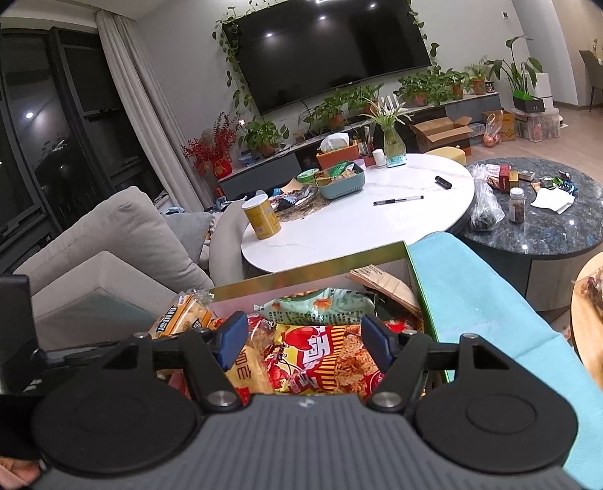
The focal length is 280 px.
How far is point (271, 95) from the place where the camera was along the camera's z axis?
2069mm

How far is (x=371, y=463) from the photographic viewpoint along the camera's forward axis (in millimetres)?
37

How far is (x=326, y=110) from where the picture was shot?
80.10 inches

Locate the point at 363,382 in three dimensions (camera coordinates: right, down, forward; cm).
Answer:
(4.0, 9.0, 17.3)

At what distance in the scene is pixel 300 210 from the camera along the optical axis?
0.925 meters

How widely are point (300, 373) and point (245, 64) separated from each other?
2.415 metres

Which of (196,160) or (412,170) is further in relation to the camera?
(196,160)

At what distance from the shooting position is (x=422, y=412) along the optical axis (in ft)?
0.159

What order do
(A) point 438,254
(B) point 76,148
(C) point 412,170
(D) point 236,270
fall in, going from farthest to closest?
(B) point 76,148 → (C) point 412,170 → (D) point 236,270 → (A) point 438,254

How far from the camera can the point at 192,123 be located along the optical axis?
214.4cm

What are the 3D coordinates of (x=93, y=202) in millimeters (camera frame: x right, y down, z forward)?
(-1330, -302, 1381)

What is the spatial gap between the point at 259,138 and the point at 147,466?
225.8 centimetres

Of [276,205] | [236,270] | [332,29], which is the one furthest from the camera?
[332,29]

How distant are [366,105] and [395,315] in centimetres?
225.5

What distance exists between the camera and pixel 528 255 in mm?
493

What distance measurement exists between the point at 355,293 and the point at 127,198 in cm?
44.6

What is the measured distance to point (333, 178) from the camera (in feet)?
3.060

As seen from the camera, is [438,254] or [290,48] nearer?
[438,254]

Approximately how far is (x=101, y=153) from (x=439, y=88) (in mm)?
2674

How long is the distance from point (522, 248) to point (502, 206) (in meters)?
0.200

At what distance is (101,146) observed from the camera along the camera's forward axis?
1.500 metres

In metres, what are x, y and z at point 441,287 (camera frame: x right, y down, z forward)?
(0.161, 0.044, 0.300)

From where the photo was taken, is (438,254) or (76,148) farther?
(76,148)
